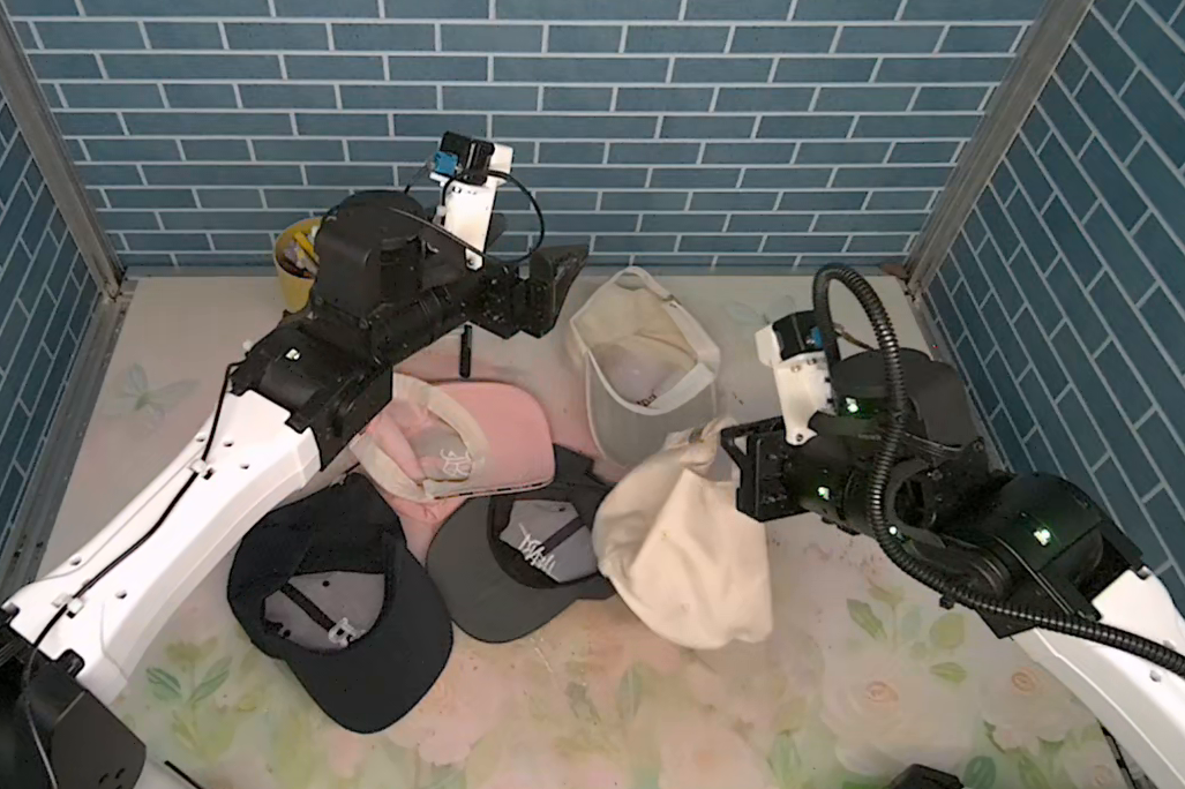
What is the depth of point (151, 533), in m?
0.456
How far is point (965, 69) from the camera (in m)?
1.024
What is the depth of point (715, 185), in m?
1.152
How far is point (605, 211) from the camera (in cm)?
119.5
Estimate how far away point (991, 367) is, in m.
1.117
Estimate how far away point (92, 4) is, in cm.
95.3
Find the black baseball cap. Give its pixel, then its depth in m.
(406, 625), 0.879 m
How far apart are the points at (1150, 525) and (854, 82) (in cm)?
57.5
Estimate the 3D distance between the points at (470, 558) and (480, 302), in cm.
41.0
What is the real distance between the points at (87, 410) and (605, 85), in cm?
77.9
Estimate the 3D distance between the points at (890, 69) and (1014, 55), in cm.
14.4
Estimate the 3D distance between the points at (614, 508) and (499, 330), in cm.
23.6
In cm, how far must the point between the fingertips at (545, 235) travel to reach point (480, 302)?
10.7
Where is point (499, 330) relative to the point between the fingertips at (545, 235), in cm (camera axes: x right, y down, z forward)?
-4.0, 8.0, -6.2
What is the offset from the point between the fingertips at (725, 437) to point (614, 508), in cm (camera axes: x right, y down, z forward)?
-8.1, 7.2, 7.1
